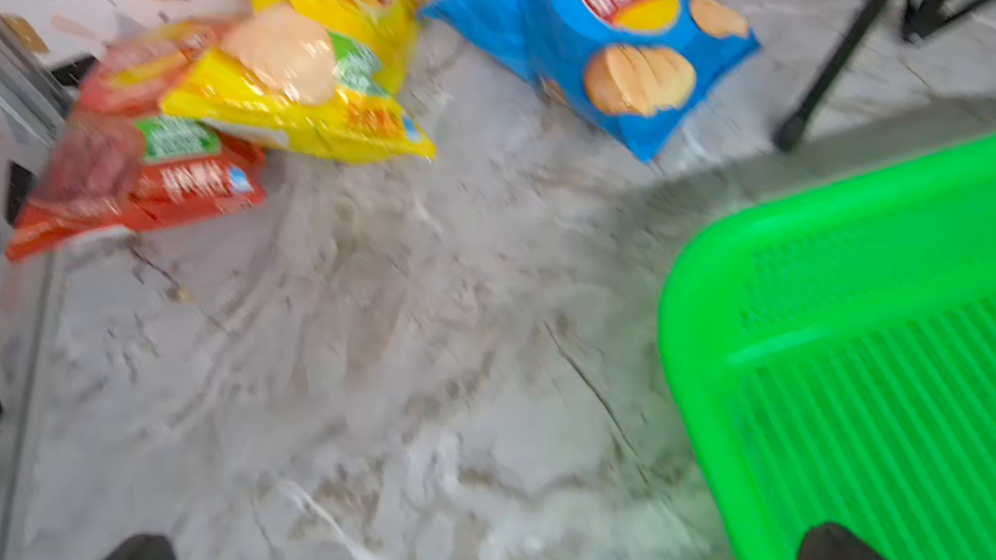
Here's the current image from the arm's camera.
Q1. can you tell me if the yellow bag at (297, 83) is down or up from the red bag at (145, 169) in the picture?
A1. up

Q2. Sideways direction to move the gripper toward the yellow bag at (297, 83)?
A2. left

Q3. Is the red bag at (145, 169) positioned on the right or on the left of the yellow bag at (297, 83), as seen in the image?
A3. left

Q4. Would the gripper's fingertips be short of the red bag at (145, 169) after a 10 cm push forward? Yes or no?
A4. Yes

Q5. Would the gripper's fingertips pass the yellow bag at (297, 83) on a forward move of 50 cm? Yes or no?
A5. Yes

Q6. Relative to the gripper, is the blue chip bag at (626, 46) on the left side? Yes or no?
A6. No

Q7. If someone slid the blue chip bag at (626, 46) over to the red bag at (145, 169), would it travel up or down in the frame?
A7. down

